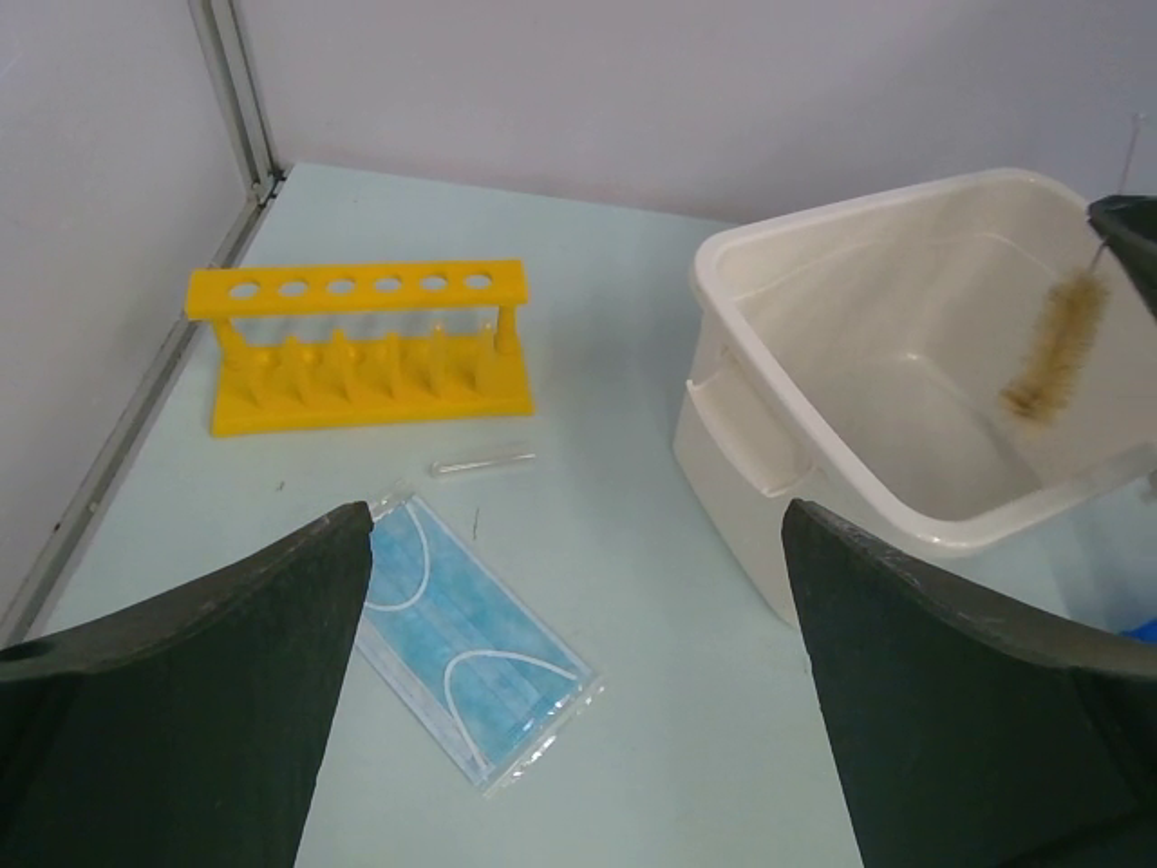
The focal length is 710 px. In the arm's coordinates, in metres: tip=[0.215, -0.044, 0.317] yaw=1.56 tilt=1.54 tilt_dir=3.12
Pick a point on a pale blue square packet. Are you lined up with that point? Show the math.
Pale blue square packet: pixel (492, 682)
Where the gripper would land if it went straight down: (520, 807)
Gap right in the picture ≈ -0.020 m
Gap up in the picture ≈ 0.069 m
Picture right, in the arm's axes = (cos(yaw), sin(yaw)) = (cos(1.56), sin(1.56)) = (0.011, 1.000)
Picture up, in the arm's axes = (-sin(yaw), cos(yaw)) = (-1.000, 0.011)
Move = gap right · picture right + gap up · picture up = -0.020 · (0.011, 1.000) + 0.069 · (-1.000, 0.011) = (-0.069, -0.019) m
Target = tip + move = (0.215, -0.044) + (-0.069, -0.019) = (0.146, -0.063) m
Length of the move = √((-0.069)² + (-0.019)²) = 0.072 m
Lined up (within 0.02 m)? 0.072 ≥ 0.02, so no
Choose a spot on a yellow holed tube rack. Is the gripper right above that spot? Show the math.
Yellow holed tube rack: pixel (338, 380)
Where the gripper would land if it went straight down: (520, 807)
Gap right in the picture ≈ -0.152 m
Gap up in the picture ≈ 0.288 m
Picture right, in the arm's axes = (cos(yaw), sin(yaw)) = (cos(1.56), sin(1.56)) = (0.011, 1.000)
Picture up, in the arm's axes = (-sin(yaw), cos(yaw)) = (-1.000, 0.011)
Move = gap right · picture right + gap up · picture up = -0.152 · (0.011, 1.000) + 0.288 · (-1.000, 0.011) = (-0.290, -0.149) m
Target = tip + move = (0.215, -0.044) + (-0.290, -0.149) = (-0.075, -0.193) m
Length of the move = √((-0.290)² + (-0.149)²) = 0.326 m
Lined up (within 0.02 m)? 0.326 ≥ 0.02, so no
